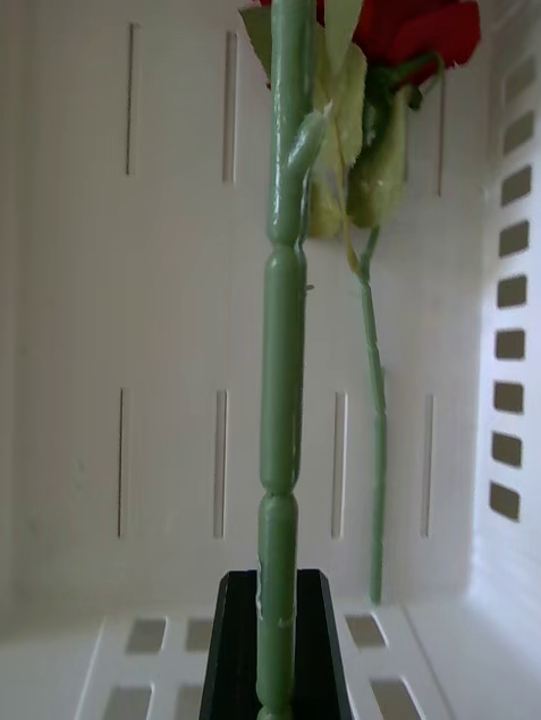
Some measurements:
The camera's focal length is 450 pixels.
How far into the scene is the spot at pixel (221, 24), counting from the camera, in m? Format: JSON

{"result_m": 0.22}

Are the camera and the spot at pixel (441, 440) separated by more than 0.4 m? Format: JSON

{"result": false}

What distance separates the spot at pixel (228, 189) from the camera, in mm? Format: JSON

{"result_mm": 219}

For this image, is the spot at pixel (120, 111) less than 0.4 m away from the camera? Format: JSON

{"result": true}

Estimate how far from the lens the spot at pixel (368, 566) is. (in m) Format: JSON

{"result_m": 0.23}

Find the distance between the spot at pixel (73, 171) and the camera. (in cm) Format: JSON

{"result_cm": 21}

